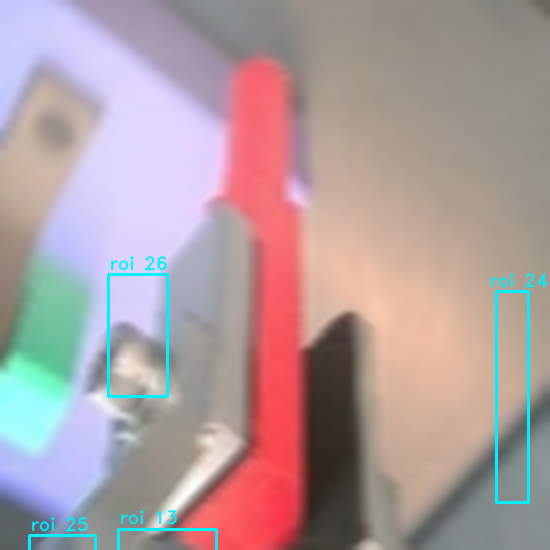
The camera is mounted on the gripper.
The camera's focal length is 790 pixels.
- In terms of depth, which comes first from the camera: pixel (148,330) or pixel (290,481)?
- pixel (290,481)
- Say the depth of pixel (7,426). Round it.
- about 37 cm
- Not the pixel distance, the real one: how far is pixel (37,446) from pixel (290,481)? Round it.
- about 27 cm
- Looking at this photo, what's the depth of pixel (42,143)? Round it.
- about 35 cm
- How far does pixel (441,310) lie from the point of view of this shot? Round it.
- about 48 cm
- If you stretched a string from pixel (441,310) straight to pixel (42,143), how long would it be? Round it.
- about 25 cm
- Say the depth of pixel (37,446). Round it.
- about 38 cm
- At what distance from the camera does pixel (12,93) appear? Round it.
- about 35 cm
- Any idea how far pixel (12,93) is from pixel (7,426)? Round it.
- about 11 cm
